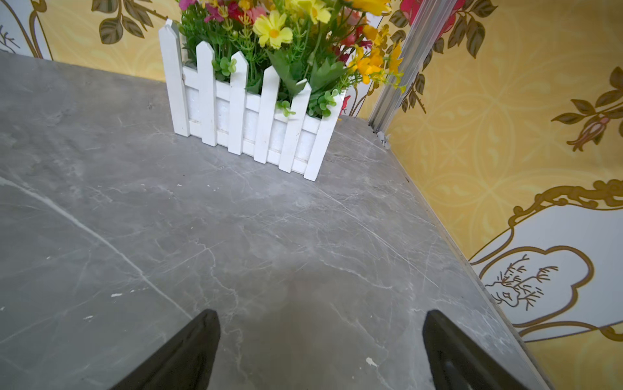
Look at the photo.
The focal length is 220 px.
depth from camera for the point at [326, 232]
10.8 inches.
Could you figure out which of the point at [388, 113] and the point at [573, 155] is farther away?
The point at [388, 113].
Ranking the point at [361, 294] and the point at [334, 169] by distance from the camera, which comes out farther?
The point at [334, 169].
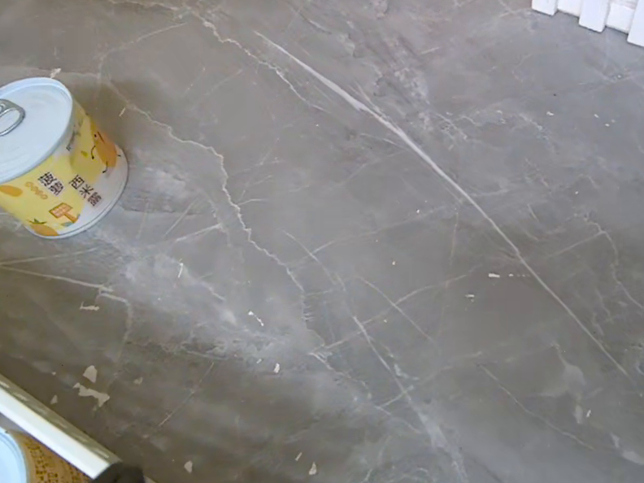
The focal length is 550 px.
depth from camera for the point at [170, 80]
17.2 inches.
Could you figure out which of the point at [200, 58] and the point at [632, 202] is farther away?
The point at [200, 58].
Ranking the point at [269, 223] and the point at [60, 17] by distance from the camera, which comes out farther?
The point at [60, 17].
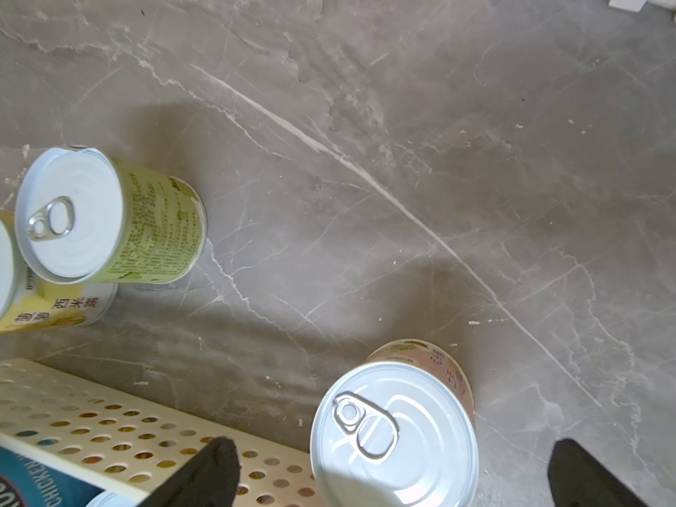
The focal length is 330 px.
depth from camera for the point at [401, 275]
8.3 inches.
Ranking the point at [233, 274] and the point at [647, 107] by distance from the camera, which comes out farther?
The point at [233, 274].
